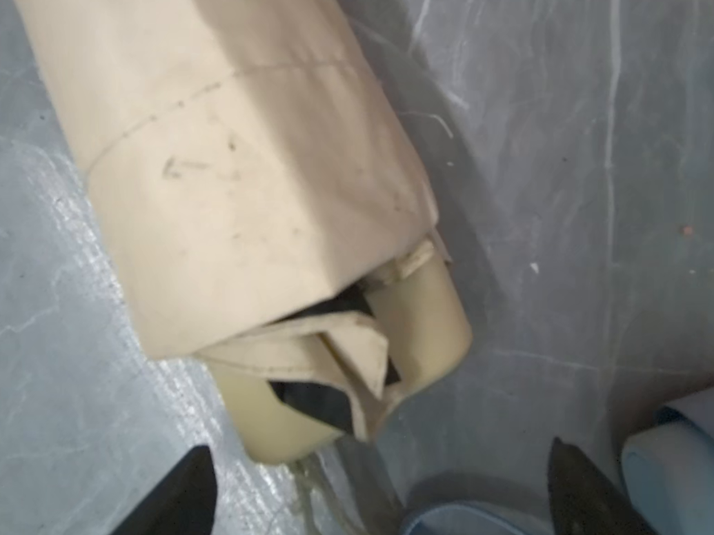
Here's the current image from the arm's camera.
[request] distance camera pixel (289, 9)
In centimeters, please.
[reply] It's about 8.1 centimeters away.
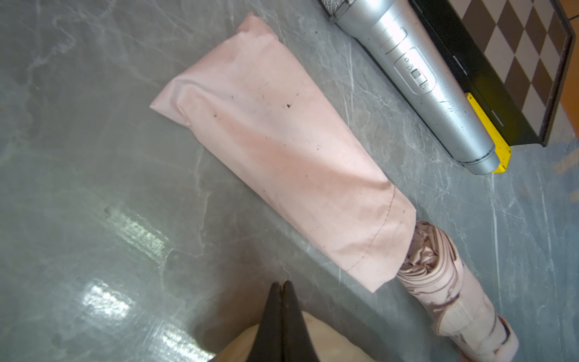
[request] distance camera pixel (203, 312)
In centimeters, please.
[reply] It's about 12.7 centimeters away.
